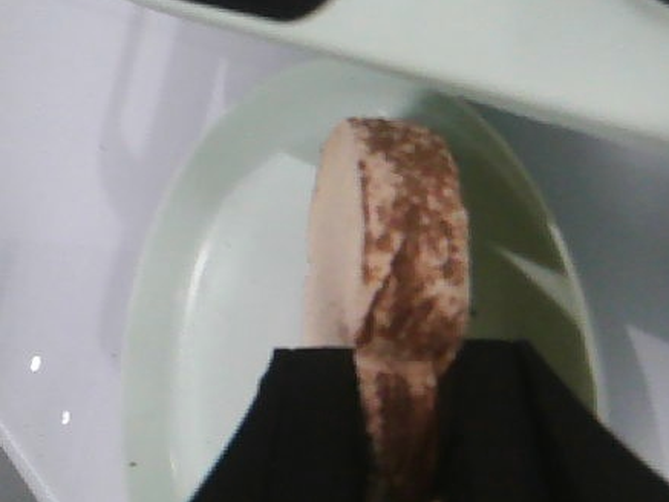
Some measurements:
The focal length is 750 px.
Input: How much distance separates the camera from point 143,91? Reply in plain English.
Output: Point 143,91 has a depth from the camera of 33.9 cm.
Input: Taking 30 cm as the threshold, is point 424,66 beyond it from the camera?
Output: nope
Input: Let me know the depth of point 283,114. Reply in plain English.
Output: From where the picture was taken, point 283,114 is about 23.8 cm away.
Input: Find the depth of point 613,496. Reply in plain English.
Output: The distance from the camera to point 613,496 is 8.1 cm.
